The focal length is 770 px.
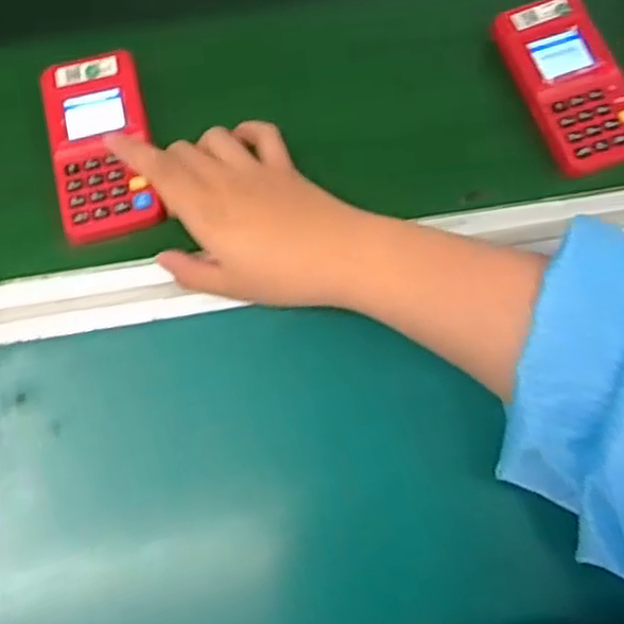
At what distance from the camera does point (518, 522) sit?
439 mm

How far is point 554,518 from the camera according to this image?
428 millimetres

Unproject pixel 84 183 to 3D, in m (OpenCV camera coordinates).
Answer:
(-0.143, -0.081, 0.473)

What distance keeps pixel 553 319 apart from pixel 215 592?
0.244 m

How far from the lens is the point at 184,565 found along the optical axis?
476mm

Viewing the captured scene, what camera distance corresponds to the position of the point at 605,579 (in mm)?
417

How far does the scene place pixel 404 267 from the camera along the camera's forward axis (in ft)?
1.414

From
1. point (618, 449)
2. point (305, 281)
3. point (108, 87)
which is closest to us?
point (618, 449)

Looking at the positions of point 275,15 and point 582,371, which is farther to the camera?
point 275,15

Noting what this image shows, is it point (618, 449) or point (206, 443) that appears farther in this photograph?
point (206, 443)

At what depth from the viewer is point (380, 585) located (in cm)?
46.8

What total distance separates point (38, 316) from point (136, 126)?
0.132 meters

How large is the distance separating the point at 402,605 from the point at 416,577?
0.054 ft

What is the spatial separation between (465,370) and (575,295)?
0.243ft

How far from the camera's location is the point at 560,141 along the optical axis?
48.8cm

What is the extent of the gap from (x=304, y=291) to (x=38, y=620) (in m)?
0.225

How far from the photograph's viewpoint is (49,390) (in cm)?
46.2

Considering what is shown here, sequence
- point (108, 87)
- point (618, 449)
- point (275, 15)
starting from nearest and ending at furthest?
point (618, 449)
point (108, 87)
point (275, 15)

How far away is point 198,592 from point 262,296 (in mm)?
169

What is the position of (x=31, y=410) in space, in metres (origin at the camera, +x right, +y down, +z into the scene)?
(-0.162, 0.053, 0.459)

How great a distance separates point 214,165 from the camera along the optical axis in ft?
1.473

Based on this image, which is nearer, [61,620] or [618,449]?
[618,449]

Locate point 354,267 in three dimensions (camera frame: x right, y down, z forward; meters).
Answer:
(0.023, -0.026, 0.432)
